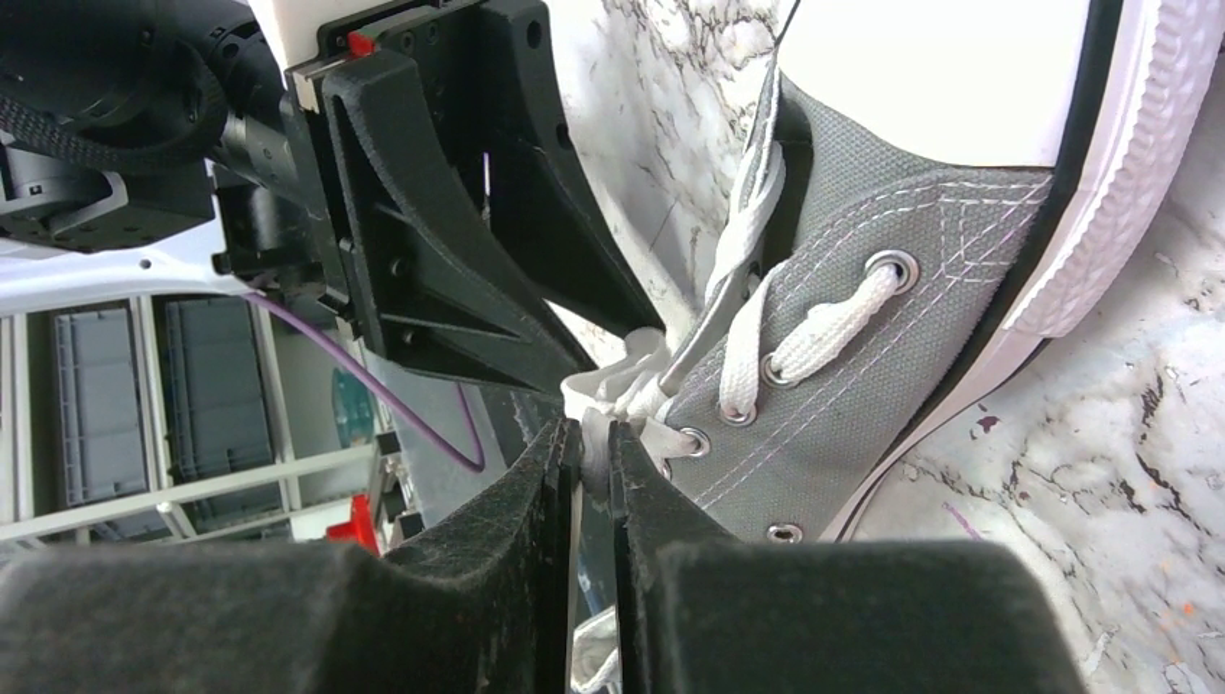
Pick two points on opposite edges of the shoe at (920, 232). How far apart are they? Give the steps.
True size ≈ 7.5 cm
Opposite edges: (753, 129), (1072, 326)
Size in the image = √((1072 − 753)² + (326 − 129)²) = 375 px
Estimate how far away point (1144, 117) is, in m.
0.094
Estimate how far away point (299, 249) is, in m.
0.340
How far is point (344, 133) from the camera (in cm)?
15.2
